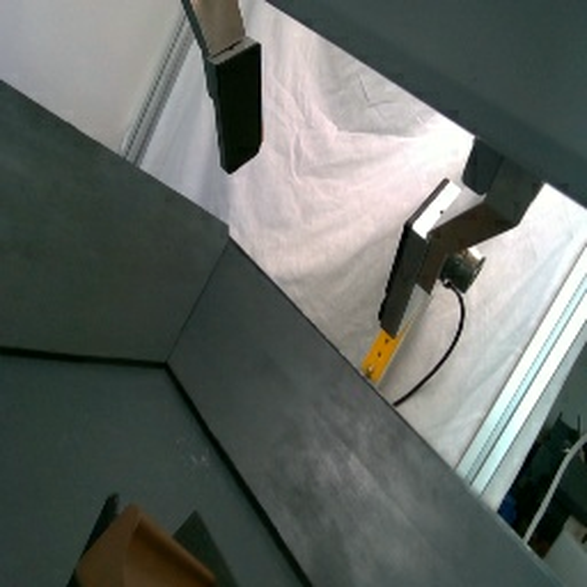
**Question:** Measure how much further back the point at column 292, row 230 is relative to the point at column 436, row 432. In inches, please. Reply in plain English.
**Answer:** Compared with the point at column 436, row 432, the point at column 292, row 230 is farther from the lens by 6 inches.

**Question:** Does the point at column 292, row 423 appear deeper in the image than the point at column 136, row 542?
**Answer:** yes

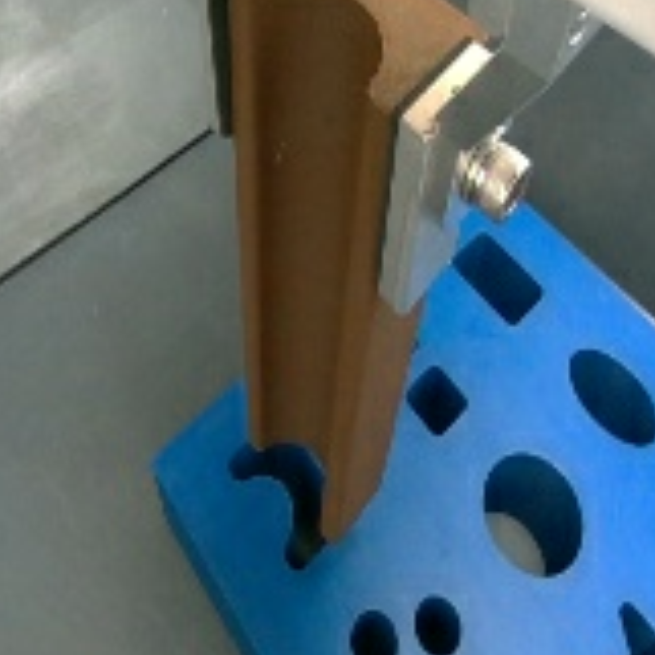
**Question:** Does the point at column 624, row 6 appear deeper in the image than the point at column 640, row 465?
**Answer:** no

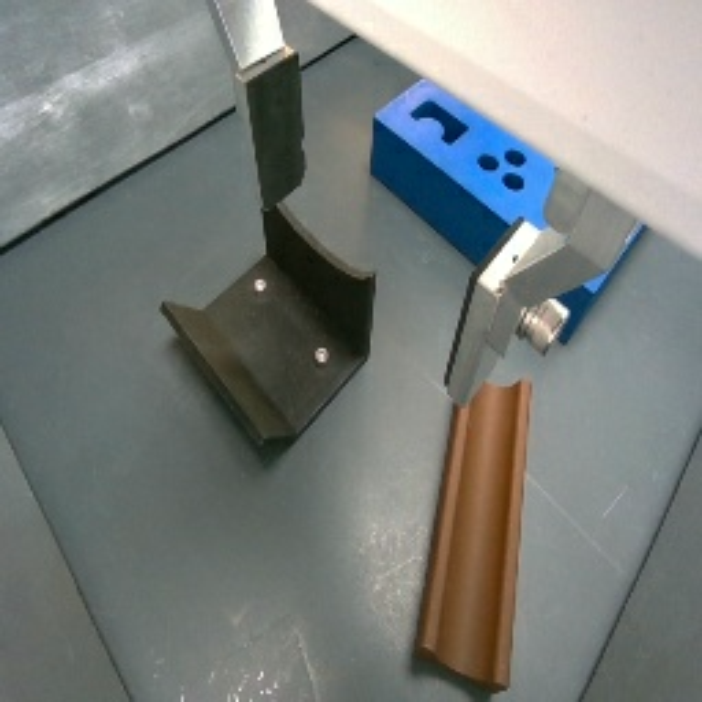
**Question:** Does the point at column 130, row 448 appear deeper in the image than the point at column 69, row 47?
**Answer:** no

